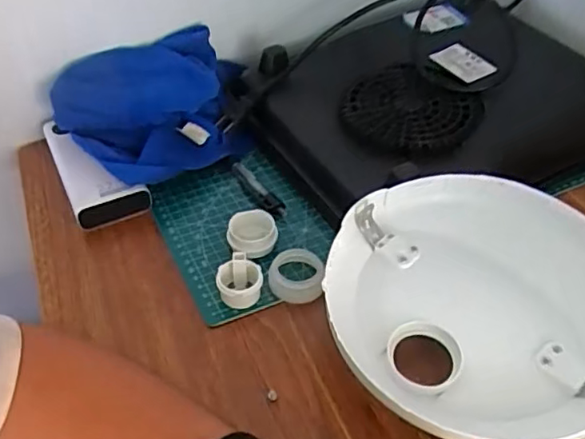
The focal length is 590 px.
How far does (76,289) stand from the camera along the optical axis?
463mm

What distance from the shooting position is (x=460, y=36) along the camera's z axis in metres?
0.634

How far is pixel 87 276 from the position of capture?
0.472m

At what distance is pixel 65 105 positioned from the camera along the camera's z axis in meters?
0.539

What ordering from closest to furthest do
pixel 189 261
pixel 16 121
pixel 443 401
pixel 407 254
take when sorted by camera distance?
pixel 443 401
pixel 407 254
pixel 189 261
pixel 16 121

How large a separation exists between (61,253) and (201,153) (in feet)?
0.516

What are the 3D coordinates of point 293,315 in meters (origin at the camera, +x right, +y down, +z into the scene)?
(0.001, 0.073, 0.447)

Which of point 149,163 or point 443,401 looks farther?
point 149,163

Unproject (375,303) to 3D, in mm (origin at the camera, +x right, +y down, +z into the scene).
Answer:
(58, 59, 416)

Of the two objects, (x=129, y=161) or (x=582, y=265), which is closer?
(x=582, y=265)

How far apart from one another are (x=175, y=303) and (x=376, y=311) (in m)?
0.156

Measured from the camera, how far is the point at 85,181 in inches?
20.14

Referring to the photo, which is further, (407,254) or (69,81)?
(69,81)

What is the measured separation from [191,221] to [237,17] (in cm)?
35.4

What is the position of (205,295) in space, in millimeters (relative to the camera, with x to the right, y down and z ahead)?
(-69, 60, 458)

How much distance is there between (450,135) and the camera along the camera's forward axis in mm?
517

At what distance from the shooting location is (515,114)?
52.8cm

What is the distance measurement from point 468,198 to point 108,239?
30.0cm

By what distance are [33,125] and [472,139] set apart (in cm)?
43.8

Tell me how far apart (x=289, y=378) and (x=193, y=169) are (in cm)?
23.0

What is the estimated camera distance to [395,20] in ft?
2.115

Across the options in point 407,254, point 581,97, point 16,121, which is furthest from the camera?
point 16,121

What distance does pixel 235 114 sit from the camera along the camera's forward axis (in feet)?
1.865
